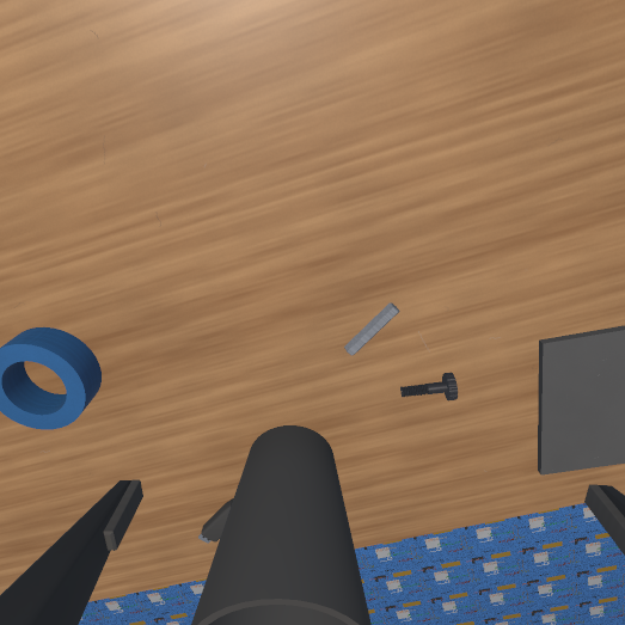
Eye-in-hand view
Input: distance from camera to the spot at x=0, y=404? In cm, please. A rough figure will do. Use a full sentence.
Output: The camera sees the spot at x=0, y=404 at a depth of 22 cm.
Input: How far is the bolt near x=433, y=387 from where the picture was taken? In cm, please. A rough figure will do. Use a full sentence.
Output: From the lens, the bolt near x=433, y=387 is about 23 cm away.
Input: How far is the tile near x=588, y=399 from where the picture was taken? In cm, please. A rough figure will do. Use a full sentence.
Output: The photo places the tile near x=588, y=399 at a depth of 24 cm.
Input: Camera-to-spot at x=122, y=461 range? In cm, please. A rough figure will do. Use a full sentence.
Output: From where the picture was taken, the spot at x=122, y=461 is about 26 cm away.
Input: How far is the spot at x=614, y=589 from me, looking through this camera? In cm, please. A rough figure will do. Use a full sentence.
Output: The camera depth at the spot at x=614, y=589 is 170 cm.
